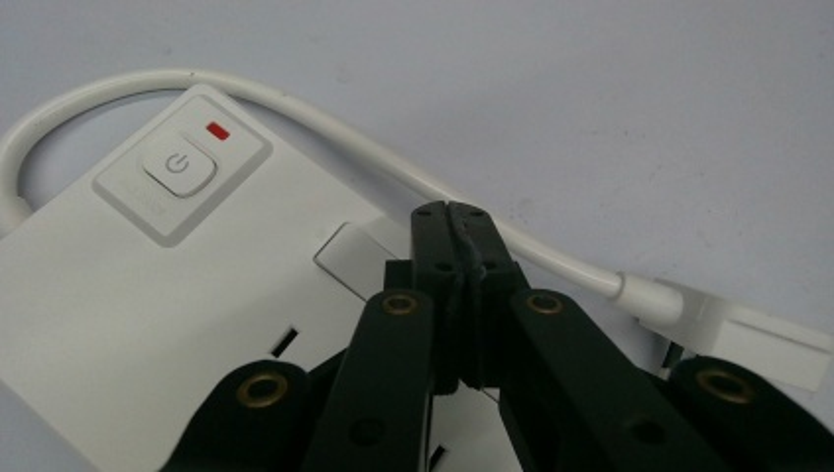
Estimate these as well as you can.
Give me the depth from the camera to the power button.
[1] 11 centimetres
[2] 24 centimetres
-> [1]
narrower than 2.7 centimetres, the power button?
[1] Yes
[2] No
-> [1]
